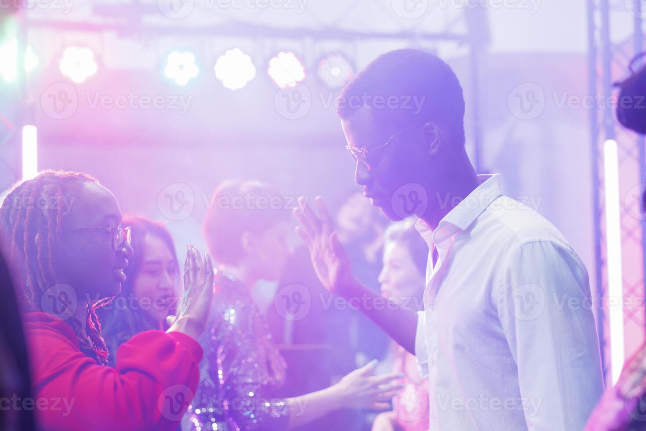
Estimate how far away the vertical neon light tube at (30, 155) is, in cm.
344.3
